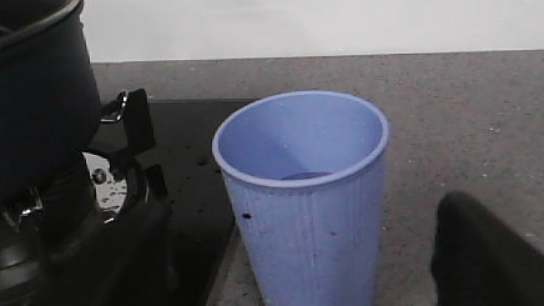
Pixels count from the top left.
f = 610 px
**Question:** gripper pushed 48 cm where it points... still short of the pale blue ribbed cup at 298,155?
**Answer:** No.

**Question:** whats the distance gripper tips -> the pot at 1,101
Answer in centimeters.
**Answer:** 23.5 cm.

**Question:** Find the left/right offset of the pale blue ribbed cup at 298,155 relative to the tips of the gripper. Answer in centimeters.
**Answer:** 0.3 cm to the left.

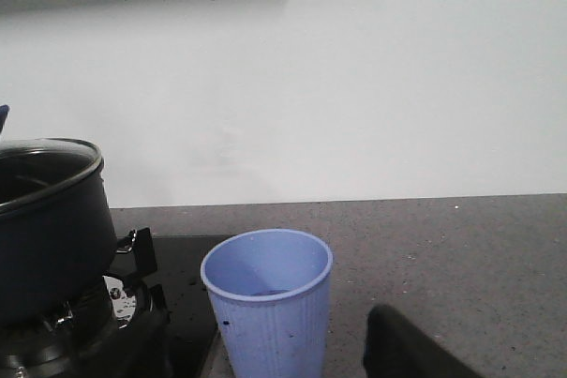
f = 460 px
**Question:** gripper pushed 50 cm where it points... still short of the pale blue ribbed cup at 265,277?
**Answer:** No.

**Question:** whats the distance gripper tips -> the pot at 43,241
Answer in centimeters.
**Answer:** 23.6 cm.

